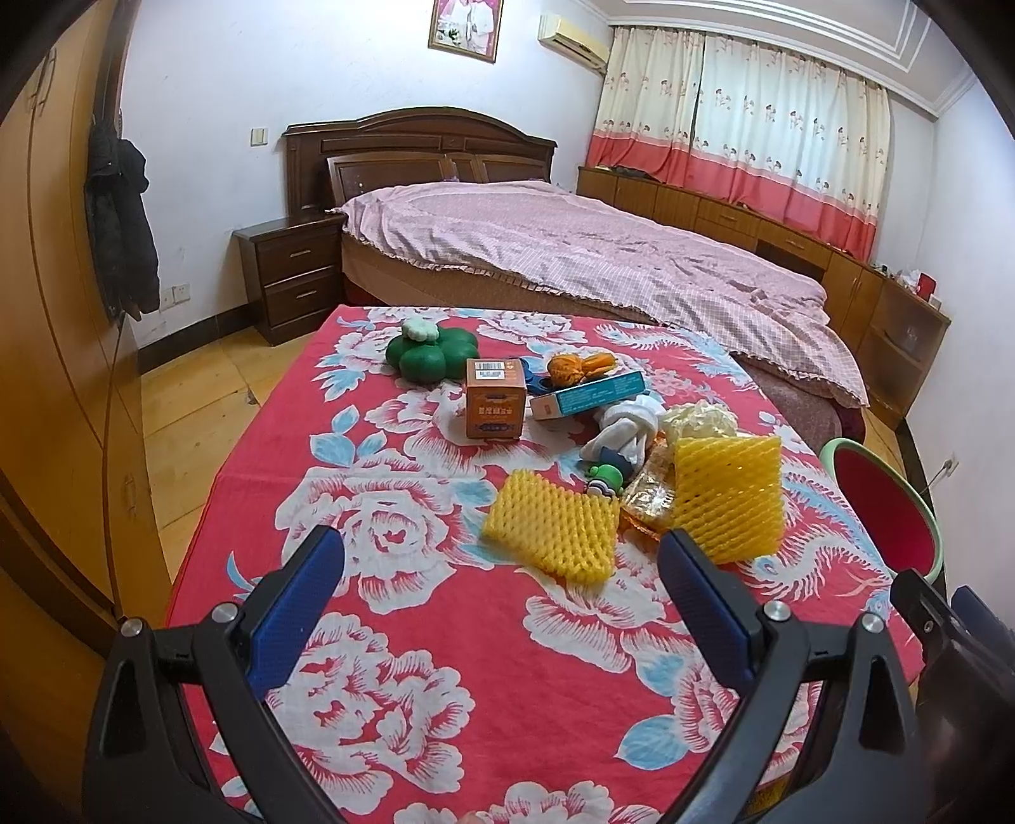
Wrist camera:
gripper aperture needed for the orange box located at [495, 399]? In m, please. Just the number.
0.045
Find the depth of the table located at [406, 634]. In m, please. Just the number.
0.182
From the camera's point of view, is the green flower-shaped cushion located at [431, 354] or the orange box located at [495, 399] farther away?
green flower-shaped cushion
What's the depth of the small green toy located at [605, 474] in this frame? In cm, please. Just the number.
26.4
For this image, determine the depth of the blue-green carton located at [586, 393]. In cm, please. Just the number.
30.0
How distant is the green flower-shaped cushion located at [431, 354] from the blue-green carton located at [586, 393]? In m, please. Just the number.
0.150
